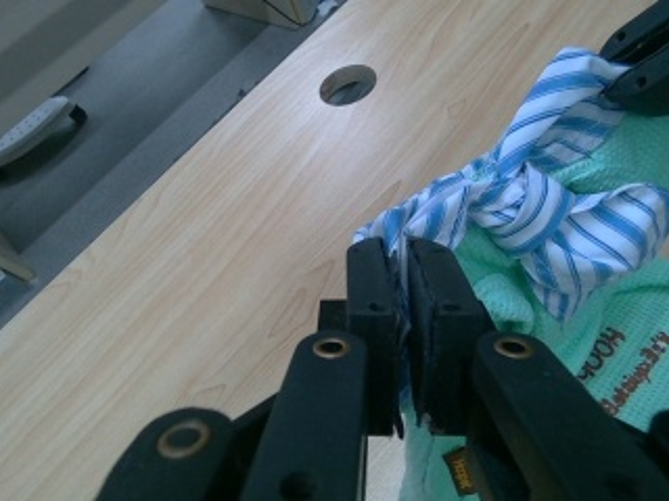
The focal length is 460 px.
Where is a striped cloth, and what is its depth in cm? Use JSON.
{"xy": [582, 239], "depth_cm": 12.0}
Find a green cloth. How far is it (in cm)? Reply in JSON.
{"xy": [667, 343], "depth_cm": 20.5}
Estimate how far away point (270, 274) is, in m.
0.30
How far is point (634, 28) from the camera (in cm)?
13.6
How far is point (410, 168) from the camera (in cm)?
30.9
